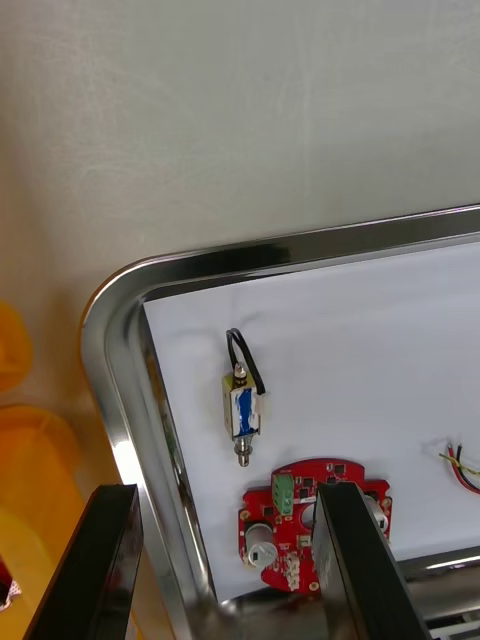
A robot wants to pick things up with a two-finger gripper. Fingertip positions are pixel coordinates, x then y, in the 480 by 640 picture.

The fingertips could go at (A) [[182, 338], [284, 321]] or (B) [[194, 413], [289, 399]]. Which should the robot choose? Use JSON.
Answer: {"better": "B", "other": "misses"}

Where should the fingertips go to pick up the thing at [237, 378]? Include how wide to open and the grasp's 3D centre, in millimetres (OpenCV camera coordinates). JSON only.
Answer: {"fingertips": [[197, 402], [281, 404]], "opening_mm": 43, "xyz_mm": [5, 47, 198]}

